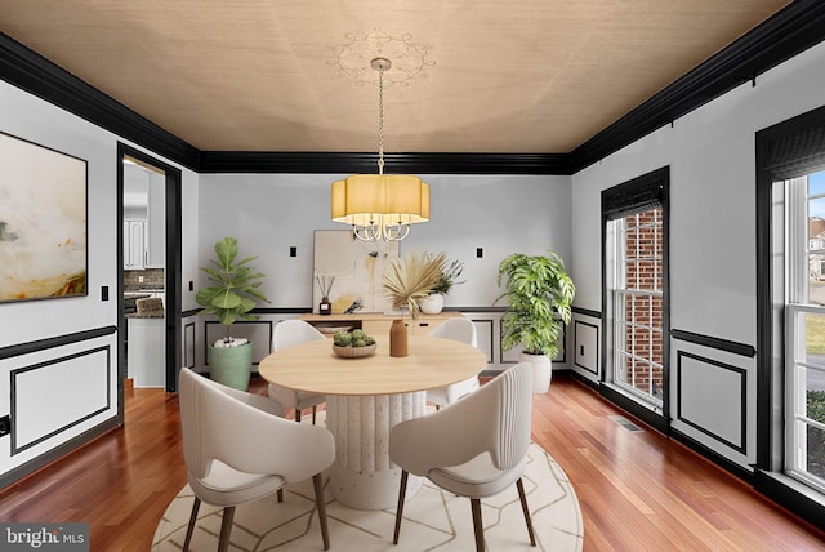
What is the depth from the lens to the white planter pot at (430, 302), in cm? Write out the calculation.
Edge pixels: (419, 303), (444, 303)
True size parallel to the image plane: about 26.6 cm
Size in pixels = 444 - 419 = 25 px
Focal length: about 440 px
Depth = focal length * true size / size in pixels = 440 * 26.6 / 25 = 468.2 cm
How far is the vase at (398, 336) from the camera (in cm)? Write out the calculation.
Edge pixels: (398, 319), (398, 357)
True size parallel to the image plane: about 20.9 cm
Size in pixels = 357 - 319 = 38 px
Depth = focal length * true size / size in pixels = 440 * 20.9 / 38 = 242.0 cm
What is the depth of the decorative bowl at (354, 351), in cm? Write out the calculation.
Edge pixels: (332, 352), (375, 351)
True size parallel to the image plane: about 22.5 cm
Size in pixels = sqrt((375 - 332)^2 + (352 - 351)^2) = 43 px
Depth = focal length * true size / size in pixels = 440 * 22.5 / 43 = 230.2 cm
